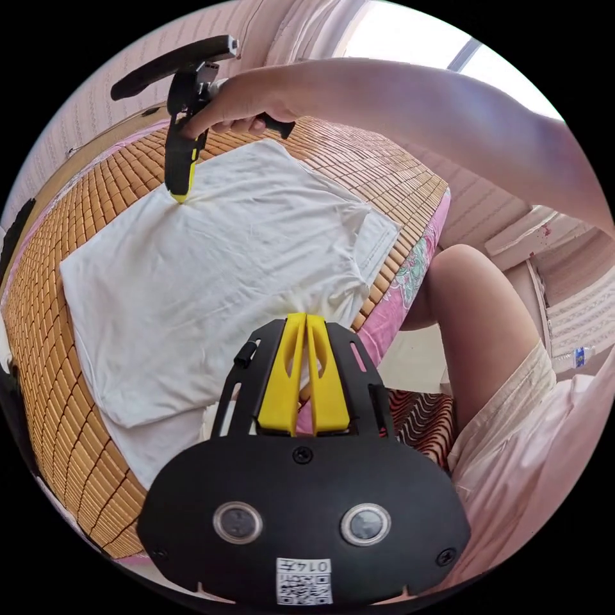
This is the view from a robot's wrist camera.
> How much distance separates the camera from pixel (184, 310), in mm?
162 mm
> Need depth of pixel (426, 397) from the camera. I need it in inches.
11.6 in
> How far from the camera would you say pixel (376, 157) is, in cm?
43.5 cm
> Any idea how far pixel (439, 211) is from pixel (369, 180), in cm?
27.7 cm
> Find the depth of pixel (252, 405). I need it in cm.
6.4 cm
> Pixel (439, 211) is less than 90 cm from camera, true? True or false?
True
